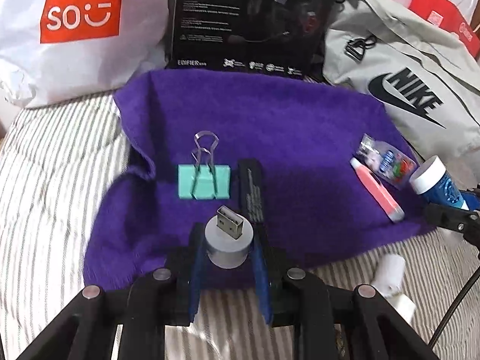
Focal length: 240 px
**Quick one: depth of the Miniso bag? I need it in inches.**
5.5 inches

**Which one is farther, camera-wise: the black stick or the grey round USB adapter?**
the black stick

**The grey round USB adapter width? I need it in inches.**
0.9 inches

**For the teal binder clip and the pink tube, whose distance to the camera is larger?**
the pink tube

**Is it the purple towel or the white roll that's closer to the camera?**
the white roll

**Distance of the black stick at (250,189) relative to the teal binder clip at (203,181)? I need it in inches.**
1.5 inches

